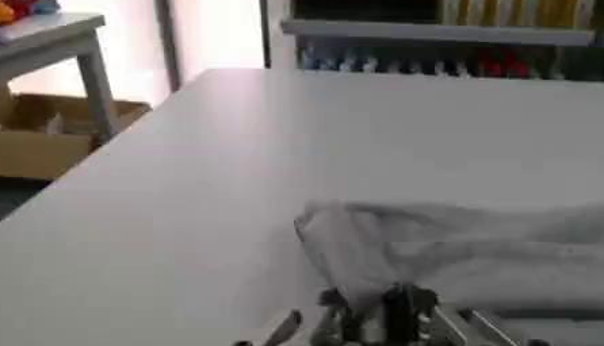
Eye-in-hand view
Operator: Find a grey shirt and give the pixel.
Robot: <565, 264>
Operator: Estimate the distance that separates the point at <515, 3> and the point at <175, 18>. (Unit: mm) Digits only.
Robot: 1431
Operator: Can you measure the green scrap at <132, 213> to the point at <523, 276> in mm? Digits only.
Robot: No green scrap visible.
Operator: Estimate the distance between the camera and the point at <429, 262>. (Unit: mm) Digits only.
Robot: 230
